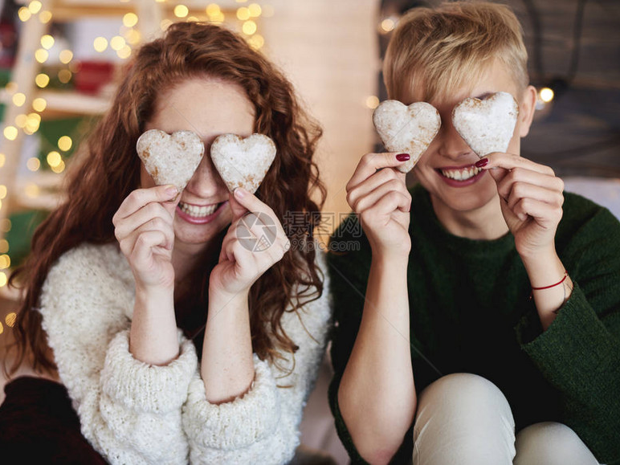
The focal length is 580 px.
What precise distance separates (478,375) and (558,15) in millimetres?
1505

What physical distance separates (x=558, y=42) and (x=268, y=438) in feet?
5.66

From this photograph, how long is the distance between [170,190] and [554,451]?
70 centimetres

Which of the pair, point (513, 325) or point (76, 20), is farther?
point (76, 20)

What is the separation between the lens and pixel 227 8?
7.08 feet

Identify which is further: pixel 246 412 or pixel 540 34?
pixel 540 34

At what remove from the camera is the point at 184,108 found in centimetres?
99

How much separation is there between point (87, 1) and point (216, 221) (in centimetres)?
146

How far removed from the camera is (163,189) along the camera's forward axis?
35.2 inches

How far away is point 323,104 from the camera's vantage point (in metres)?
2.56

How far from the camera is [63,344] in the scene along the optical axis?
40.4 inches

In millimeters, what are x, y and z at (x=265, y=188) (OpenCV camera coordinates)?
(-85, -85, 1106)

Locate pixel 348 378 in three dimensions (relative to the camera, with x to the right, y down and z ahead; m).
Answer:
(0.07, 0.26, 1.02)

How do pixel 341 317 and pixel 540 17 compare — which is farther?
pixel 540 17

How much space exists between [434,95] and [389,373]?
1.58 ft

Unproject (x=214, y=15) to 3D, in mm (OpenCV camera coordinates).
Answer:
(-340, -774, 2060)

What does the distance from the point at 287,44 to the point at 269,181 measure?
1.62m

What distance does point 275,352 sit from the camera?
1068 millimetres

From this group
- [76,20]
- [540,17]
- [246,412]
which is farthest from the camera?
[76,20]

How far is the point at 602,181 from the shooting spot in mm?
1766

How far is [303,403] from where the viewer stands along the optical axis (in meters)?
1.11

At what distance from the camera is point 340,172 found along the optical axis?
92.8 inches

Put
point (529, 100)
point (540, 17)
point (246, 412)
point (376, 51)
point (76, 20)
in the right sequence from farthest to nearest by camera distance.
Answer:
point (76, 20)
point (376, 51)
point (540, 17)
point (529, 100)
point (246, 412)
